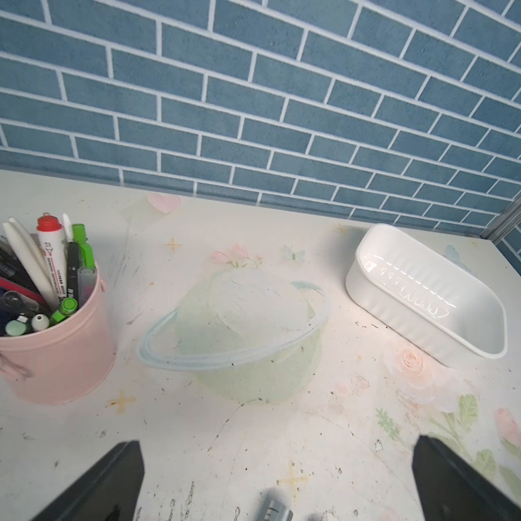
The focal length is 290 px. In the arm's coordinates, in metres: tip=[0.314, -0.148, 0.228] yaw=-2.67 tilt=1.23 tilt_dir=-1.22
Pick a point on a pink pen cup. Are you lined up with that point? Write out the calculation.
Pink pen cup: pixel (53, 364)
Where the gripper would land if it went straight down: (196, 519)
Gap right in the picture ≈ -0.134 m
Gap up in the picture ≈ 0.083 m
Picture right, in the arm's axes = (cos(yaw), sin(yaw)) = (cos(-2.67), sin(-2.67)) = (-0.891, -0.454)
Picture up, in the arm's axes = (-sin(yaw), cos(yaw)) = (0.454, -0.891)
Move = gap right · picture right + gap up · picture up = -0.134 · (-0.891, -0.454) + 0.083 · (0.454, -0.891) = (0.157, -0.013) m
Goal = tip + move = (0.314, -0.148) + (0.157, -0.013) = (0.471, -0.161) m
Distance to move = √(0.157² + (-0.013)²) = 0.158 m
Lined up (within 0.02 m)? 0.158 ≥ 0.02, so no
